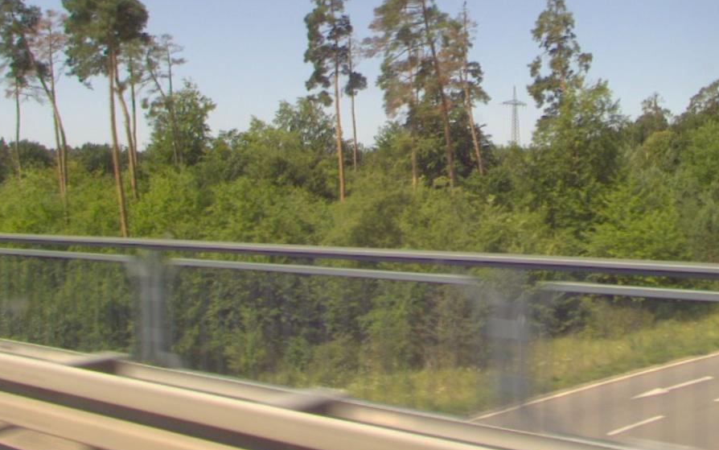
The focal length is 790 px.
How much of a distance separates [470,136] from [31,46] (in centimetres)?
3906

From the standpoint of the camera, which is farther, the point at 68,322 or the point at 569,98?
the point at 569,98

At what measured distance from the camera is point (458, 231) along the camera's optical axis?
49.6 metres

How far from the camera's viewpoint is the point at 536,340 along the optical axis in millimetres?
43901

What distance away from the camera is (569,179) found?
6109 centimetres

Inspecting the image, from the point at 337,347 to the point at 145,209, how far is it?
18.4m

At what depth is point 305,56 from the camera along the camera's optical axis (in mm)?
61938

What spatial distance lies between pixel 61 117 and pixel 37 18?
7416mm

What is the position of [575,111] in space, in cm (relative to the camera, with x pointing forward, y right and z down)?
(5855, 1642, -823)

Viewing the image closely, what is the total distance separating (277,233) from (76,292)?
38299mm

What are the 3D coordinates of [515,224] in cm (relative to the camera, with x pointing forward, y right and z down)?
(5373, 1084, -4)

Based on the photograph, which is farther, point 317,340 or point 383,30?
point 383,30

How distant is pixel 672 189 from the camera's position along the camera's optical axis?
7547cm

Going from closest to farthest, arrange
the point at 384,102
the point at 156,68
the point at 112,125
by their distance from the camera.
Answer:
the point at 112,125
the point at 384,102
the point at 156,68

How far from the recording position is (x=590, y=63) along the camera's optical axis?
66.3 metres

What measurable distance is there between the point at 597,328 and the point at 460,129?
1423 inches

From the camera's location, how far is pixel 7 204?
56000 mm

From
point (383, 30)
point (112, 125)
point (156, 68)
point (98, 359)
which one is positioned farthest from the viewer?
point (156, 68)

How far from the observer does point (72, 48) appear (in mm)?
59823

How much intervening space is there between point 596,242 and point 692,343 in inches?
454

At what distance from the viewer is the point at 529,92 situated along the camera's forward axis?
7068cm

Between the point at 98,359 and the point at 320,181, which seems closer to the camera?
the point at 98,359

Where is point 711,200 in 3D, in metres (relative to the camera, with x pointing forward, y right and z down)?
(69.91, 32.13, -2.13)
